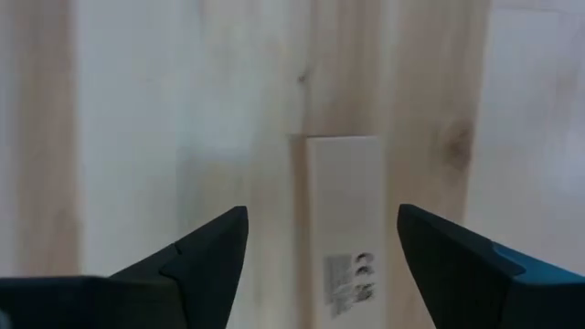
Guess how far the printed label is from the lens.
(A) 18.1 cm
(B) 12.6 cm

B

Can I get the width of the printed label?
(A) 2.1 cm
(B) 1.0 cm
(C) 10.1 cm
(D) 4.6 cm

A

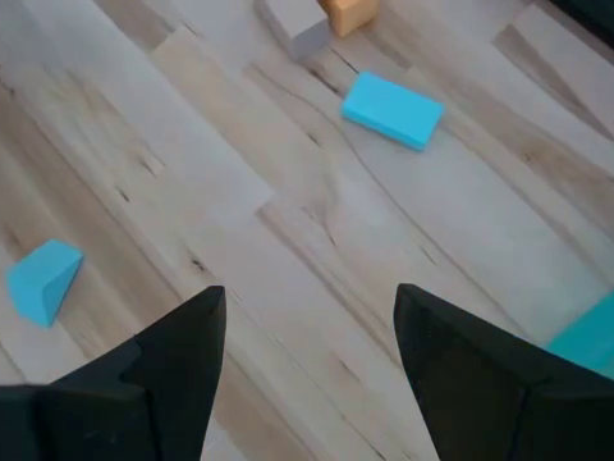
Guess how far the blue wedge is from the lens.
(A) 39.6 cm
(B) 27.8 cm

B

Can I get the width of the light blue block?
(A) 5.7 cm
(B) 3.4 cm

B

